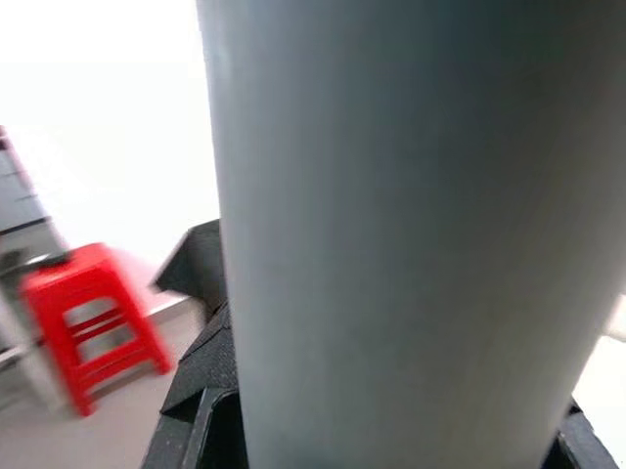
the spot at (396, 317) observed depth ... 48 millimeters
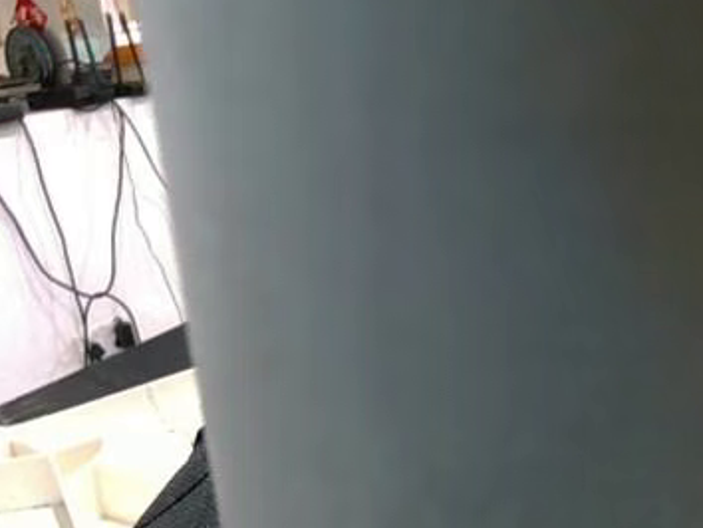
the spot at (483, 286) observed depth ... 46 millimeters
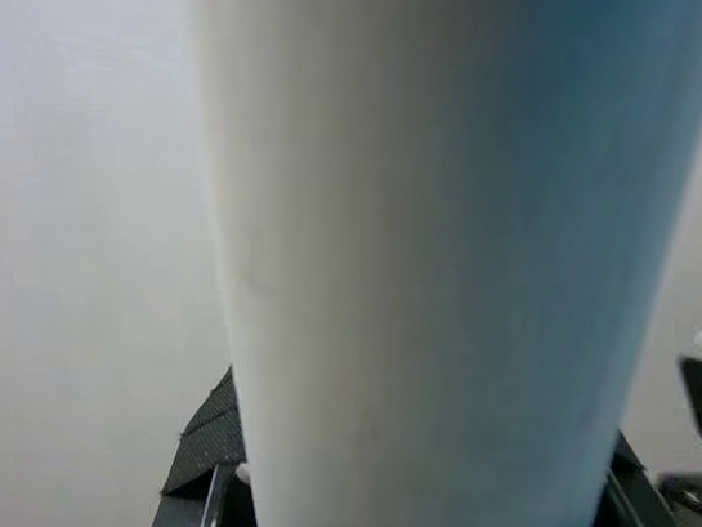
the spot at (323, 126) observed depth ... 39 millimeters
